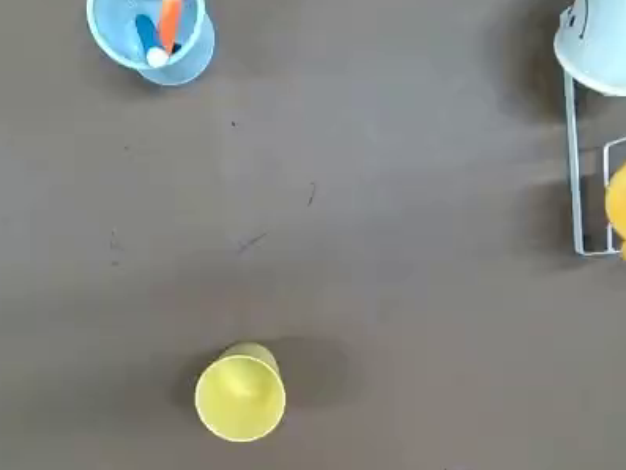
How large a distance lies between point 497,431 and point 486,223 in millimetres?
207

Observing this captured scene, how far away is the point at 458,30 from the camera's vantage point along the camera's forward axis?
56.3 cm

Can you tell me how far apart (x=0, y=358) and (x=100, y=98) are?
0.892 ft

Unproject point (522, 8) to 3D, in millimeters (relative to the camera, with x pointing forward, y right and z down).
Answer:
(562, 189, -204)

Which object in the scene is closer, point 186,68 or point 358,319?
point 186,68

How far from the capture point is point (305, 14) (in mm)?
561

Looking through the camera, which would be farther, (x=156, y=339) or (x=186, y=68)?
(x=156, y=339)

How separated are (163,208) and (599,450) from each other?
490mm

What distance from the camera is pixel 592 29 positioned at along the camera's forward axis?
0.45 metres

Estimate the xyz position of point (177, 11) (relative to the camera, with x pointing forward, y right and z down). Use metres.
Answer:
(0.482, -0.106, -0.174)

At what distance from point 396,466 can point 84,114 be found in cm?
45.4

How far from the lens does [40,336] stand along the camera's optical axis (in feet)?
1.92

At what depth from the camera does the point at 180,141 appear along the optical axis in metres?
0.57

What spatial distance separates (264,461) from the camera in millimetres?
599

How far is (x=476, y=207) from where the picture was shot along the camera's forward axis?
578 mm

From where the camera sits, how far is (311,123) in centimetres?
57.0

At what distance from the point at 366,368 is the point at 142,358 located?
21.9cm

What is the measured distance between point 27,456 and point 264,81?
0.44 m

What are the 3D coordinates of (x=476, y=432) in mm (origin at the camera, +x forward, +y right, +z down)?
(598, 162, 196)

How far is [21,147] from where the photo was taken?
56.9 cm
